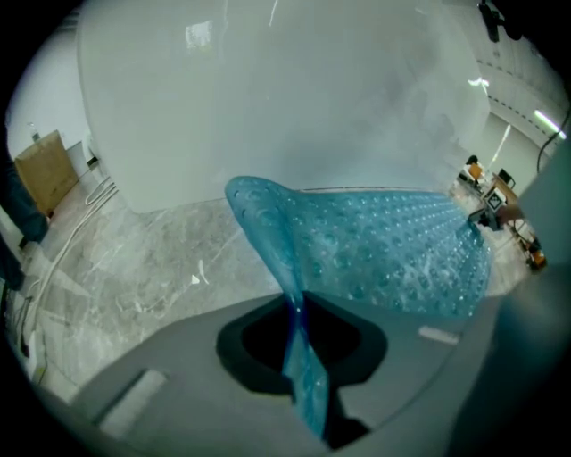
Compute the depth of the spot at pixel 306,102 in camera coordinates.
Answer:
19.1 centimeters
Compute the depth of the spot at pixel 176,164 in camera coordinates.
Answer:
20.8 centimeters
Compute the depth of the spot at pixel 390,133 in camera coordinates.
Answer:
26.0 centimeters
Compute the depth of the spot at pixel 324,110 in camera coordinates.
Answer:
20.7 centimeters
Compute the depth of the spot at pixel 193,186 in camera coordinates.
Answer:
25.1 centimeters
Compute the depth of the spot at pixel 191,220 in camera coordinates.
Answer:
25.3 centimeters
